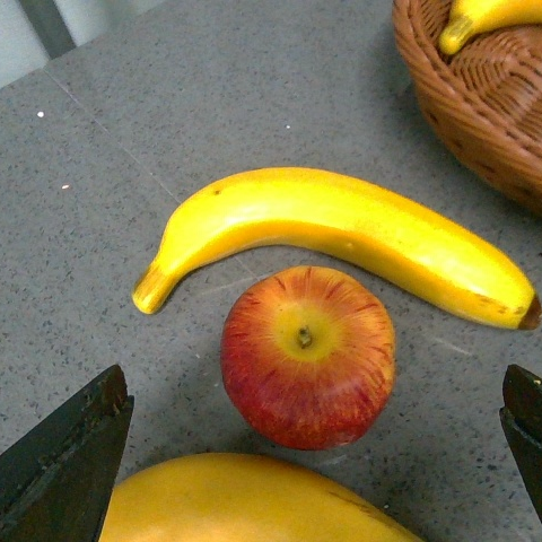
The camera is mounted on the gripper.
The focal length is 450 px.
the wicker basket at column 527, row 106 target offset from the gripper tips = Right: 15.3 cm, up: 2.3 cm and forward: 21.2 cm
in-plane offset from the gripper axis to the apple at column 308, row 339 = Right: 0.7 cm and down: 2.9 cm
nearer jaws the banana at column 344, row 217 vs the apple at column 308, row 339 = The apple
